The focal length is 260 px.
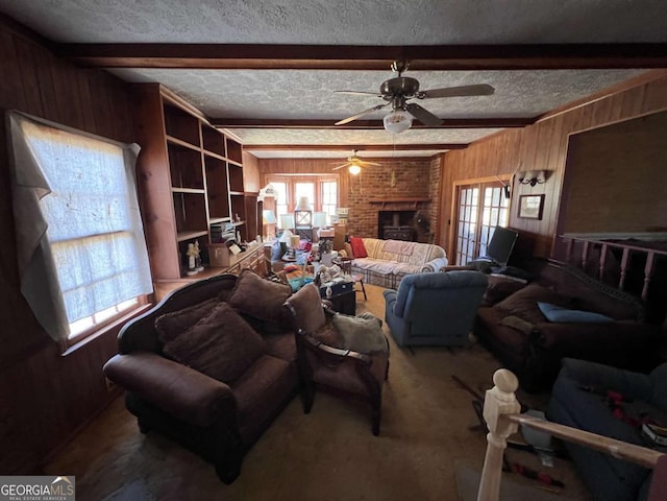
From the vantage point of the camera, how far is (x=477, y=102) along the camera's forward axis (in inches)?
109

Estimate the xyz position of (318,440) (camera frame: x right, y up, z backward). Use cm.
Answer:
(-10, -128, -177)

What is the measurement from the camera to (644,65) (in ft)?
6.01

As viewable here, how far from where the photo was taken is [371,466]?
1.60 metres

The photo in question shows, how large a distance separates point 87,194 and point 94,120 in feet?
1.89

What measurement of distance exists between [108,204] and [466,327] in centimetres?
341

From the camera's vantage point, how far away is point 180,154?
313 cm

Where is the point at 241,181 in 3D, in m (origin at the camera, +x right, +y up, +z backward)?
(-1.63, 1.22, -4.65)

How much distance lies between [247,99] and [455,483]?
351 cm

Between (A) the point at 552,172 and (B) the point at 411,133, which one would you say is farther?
(B) the point at 411,133

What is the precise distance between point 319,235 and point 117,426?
449cm

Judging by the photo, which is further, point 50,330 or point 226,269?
point 226,269

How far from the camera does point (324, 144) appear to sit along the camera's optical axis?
480 cm

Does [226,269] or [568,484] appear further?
[226,269]

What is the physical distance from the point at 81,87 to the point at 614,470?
3875 millimetres

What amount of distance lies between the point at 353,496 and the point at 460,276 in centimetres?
190

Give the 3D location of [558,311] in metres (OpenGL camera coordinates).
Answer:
(1.97, -0.53, -2.31)

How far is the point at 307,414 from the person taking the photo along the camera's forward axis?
78.2 inches

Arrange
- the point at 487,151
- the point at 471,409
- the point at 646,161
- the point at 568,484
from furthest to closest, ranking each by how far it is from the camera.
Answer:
the point at 487,151, the point at 646,161, the point at 471,409, the point at 568,484

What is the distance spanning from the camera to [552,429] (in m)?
0.78

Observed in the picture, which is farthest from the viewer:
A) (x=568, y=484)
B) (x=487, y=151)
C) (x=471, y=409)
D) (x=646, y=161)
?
(x=487, y=151)

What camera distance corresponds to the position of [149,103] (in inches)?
91.5

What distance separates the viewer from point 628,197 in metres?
3.04
